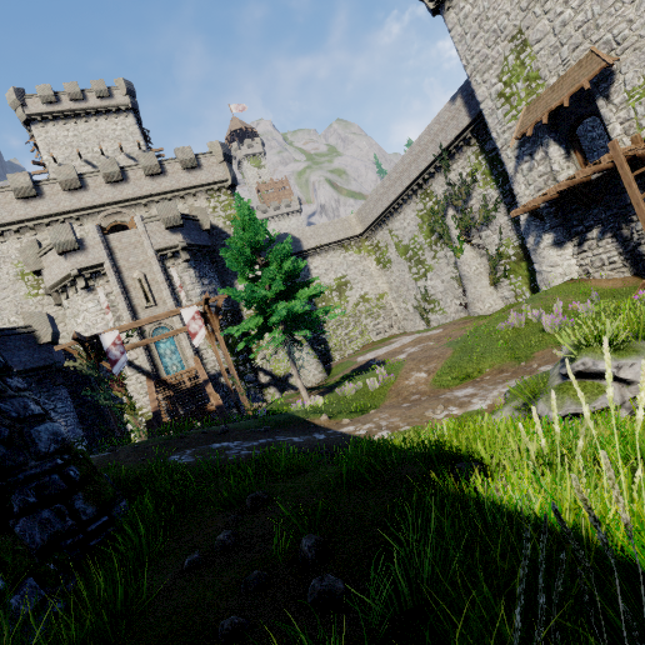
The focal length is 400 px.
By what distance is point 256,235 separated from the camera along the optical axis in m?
20.3

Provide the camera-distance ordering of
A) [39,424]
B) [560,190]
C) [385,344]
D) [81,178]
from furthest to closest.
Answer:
[385,344] > [81,178] > [560,190] > [39,424]

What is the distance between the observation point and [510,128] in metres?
23.1

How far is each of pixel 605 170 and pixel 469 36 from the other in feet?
39.3

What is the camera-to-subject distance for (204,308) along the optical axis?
22.1m

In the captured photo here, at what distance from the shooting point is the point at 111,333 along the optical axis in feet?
64.9

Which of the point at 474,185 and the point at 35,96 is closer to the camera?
the point at 474,185

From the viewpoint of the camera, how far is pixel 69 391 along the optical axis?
97.1 feet

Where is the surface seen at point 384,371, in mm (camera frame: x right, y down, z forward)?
(2901, 2271, 18155)

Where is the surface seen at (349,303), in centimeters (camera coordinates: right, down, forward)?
(335, -227, 4719)

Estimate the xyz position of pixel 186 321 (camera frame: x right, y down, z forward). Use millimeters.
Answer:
(-6762, -20, 20806)

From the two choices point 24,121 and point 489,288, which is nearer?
point 489,288

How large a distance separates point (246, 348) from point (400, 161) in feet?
73.1

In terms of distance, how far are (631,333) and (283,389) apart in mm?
28269

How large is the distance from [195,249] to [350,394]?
1996 centimetres

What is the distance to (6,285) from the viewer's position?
30.9 metres

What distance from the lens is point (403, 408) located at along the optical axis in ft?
42.3

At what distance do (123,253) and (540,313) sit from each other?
2770 cm

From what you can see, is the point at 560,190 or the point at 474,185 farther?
the point at 474,185

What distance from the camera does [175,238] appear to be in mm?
30989

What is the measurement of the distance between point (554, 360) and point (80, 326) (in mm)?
30048

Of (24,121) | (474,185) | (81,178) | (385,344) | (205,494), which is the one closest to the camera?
(205,494)

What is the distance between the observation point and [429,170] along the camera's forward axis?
34.3 m
